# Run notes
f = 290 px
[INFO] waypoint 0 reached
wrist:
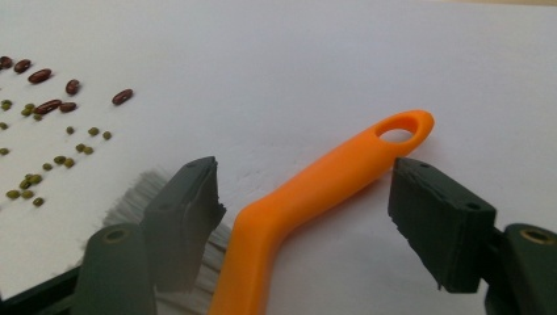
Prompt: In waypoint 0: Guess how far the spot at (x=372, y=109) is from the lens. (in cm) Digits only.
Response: 17.8

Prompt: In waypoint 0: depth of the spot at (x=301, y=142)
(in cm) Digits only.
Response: 16.4

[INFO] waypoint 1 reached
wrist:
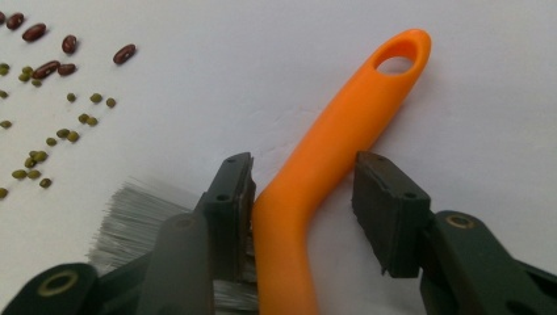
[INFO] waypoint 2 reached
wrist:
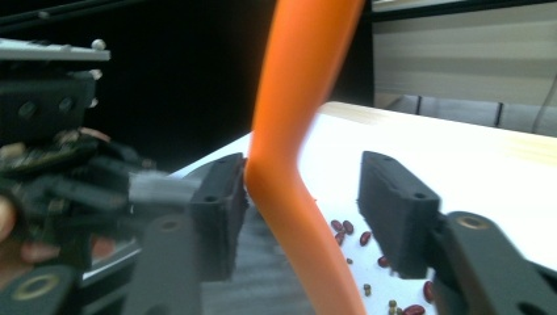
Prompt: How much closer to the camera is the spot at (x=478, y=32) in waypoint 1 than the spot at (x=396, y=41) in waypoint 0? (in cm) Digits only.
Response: 8.7

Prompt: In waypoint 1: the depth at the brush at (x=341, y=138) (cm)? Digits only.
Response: 9.2

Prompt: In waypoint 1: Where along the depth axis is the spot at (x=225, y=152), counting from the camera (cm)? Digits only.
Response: 12.9

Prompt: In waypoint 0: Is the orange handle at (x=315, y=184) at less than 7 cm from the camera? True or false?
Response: False

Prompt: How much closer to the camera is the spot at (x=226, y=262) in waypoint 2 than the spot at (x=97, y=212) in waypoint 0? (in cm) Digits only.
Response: 7.1

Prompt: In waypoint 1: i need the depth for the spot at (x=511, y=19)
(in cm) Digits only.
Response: 14.2

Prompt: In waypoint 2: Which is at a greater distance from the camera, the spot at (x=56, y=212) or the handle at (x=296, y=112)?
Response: spot at (x=56, y=212)

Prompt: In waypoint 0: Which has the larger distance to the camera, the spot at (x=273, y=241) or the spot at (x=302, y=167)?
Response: spot at (x=302, y=167)

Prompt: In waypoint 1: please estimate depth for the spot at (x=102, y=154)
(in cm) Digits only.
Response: 14.0

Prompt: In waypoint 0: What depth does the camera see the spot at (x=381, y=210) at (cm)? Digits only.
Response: 13.3

